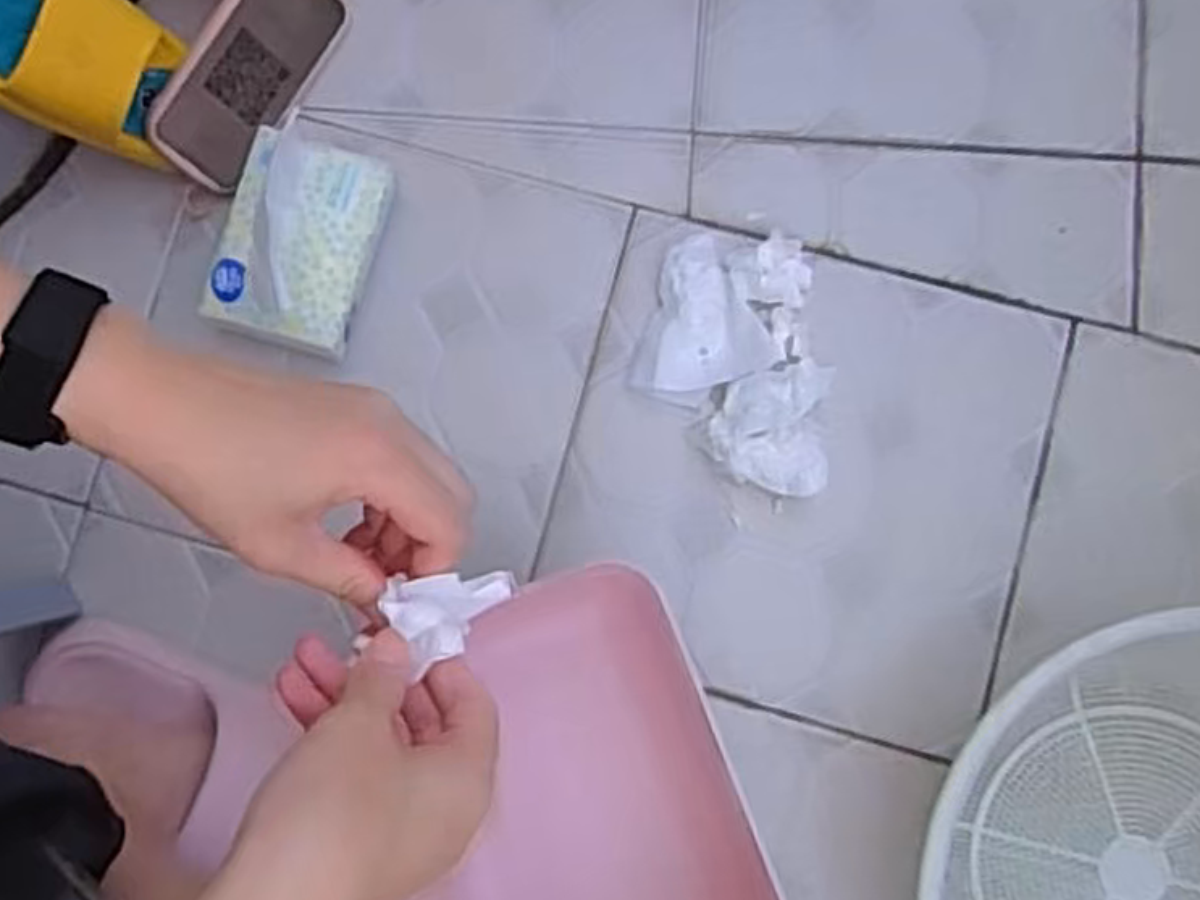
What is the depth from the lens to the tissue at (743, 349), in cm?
75.2
